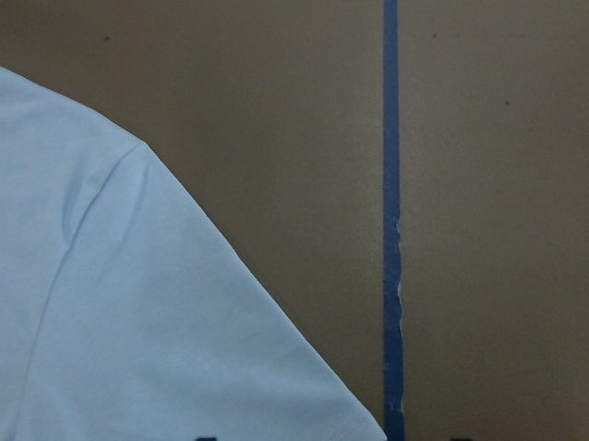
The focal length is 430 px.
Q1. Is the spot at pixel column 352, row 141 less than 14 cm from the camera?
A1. No.

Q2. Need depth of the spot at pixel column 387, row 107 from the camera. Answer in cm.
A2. The camera is 28.7 cm from the spot at pixel column 387, row 107.

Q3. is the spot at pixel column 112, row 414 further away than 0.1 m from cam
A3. Yes.

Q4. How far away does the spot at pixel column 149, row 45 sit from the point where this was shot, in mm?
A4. Approximately 322 mm.

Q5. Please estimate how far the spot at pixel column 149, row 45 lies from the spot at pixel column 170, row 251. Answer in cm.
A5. roughly 16.9 cm

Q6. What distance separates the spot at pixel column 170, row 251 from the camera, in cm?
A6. 25.7 cm or so.

